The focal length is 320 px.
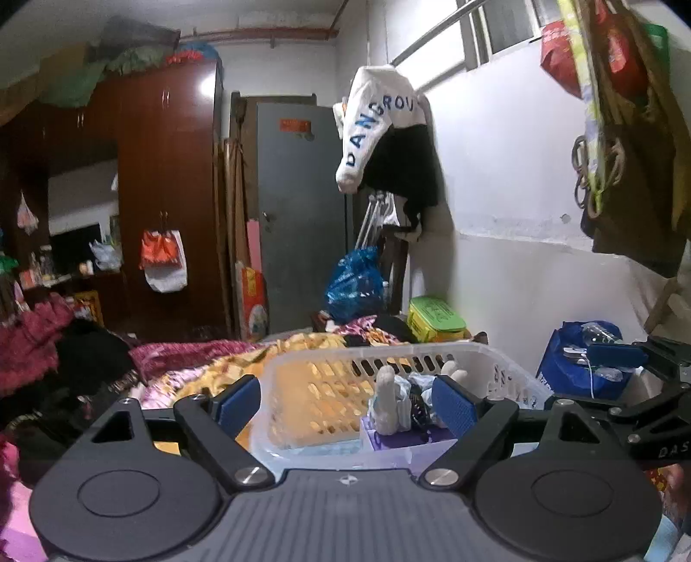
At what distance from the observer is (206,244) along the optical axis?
2.092m

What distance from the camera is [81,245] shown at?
1937 millimetres

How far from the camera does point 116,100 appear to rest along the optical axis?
1.539m

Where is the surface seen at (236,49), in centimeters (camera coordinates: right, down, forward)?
(-98.9, -233.2, 209.5)

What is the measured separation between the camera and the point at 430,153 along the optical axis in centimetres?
126.3

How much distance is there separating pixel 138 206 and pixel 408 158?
1.842 metres

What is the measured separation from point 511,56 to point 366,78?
0.592m

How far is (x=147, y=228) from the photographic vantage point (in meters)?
1.922

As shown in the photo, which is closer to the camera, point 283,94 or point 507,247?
point 507,247

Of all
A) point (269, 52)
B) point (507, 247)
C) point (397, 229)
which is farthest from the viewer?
point (269, 52)

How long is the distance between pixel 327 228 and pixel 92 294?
1.988 metres

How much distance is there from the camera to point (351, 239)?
8.898ft

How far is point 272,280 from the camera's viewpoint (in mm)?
2580

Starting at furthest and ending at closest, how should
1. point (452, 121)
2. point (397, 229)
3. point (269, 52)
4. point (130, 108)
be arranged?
1. point (269, 52)
2. point (130, 108)
3. point (397, 229)
4. point (452, 121)

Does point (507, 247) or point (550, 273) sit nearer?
point (550, 273)

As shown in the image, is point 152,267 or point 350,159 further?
point 152,267

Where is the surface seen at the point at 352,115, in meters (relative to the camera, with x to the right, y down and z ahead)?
(0.024, -0.745, 1.095)

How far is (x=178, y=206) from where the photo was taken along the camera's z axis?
1.954 meters

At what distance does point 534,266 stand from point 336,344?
75.0 cm

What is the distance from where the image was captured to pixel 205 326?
7.287 ft

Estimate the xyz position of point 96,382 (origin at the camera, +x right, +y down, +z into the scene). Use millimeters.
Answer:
(-835, 250, 817)

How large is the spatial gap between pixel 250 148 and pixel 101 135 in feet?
4.108

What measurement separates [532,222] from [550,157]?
215 millimetres
